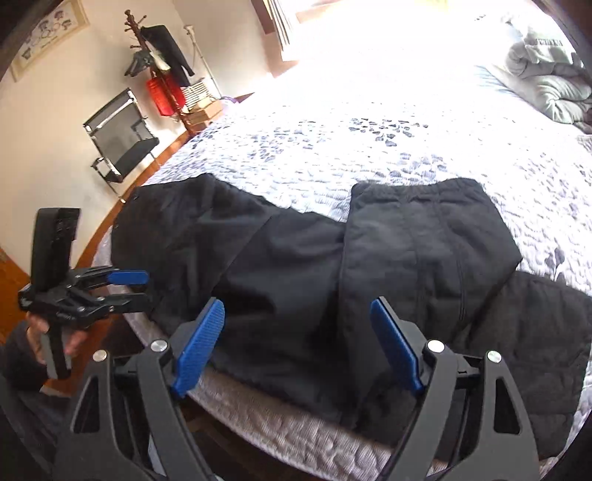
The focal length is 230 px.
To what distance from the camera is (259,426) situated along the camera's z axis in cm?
14.8

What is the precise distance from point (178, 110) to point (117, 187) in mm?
939

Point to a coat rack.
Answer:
(155,63)

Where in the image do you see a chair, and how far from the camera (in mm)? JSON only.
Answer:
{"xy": [121, 137], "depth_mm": 1297}

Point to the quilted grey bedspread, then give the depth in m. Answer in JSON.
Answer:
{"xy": [369, 148], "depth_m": 0.348}

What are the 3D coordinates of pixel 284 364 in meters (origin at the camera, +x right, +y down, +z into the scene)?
(-0.012, 0.099, 0.175)

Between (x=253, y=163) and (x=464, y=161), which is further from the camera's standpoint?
(x=253, y=163)

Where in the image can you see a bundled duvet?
[543,82]

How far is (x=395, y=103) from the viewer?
17.66 inches

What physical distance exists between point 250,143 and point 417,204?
0.409 metres

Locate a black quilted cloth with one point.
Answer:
[536, 333]

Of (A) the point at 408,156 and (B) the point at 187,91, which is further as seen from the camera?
(B) the point at 187,91

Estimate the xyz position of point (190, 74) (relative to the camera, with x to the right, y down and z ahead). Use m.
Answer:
(-0.934, -1.493, 1.398)

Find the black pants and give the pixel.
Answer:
[296, 252]

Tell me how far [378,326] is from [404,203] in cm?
18.3

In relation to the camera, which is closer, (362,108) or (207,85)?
(362,108)

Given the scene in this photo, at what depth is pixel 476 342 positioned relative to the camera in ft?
0.447

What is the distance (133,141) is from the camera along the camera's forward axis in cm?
150.5

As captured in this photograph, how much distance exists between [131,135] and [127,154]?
18.9cm

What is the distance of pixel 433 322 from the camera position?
0.517ft

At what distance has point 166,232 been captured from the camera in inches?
11.84

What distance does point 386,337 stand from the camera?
9.0 cm

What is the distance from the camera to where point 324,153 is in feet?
1.229
